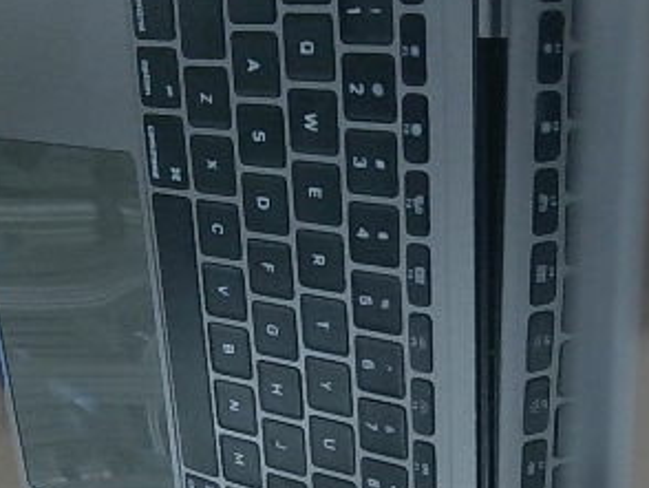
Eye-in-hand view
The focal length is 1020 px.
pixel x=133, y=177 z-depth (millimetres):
314
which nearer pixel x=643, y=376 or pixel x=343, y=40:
pixel x=343, y=40
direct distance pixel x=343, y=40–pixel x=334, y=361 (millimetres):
87
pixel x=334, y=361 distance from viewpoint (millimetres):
288
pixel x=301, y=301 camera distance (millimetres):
288
